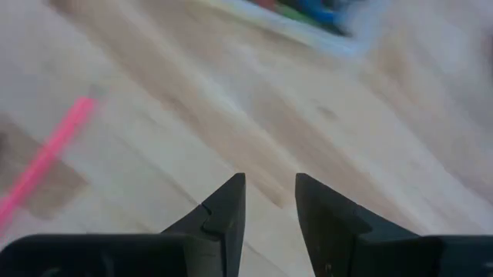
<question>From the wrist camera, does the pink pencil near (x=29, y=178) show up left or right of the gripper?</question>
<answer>left</answer>
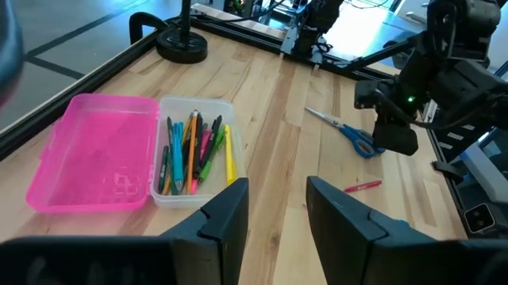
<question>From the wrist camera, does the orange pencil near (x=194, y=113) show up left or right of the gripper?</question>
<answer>left</answer>
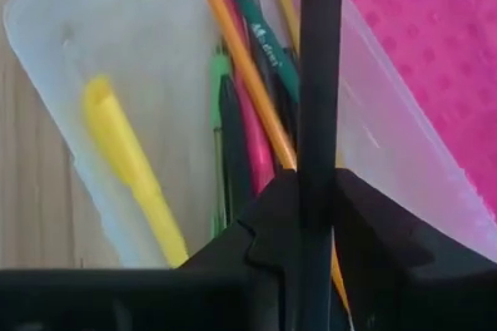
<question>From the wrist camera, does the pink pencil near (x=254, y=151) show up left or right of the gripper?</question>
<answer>left</answer>
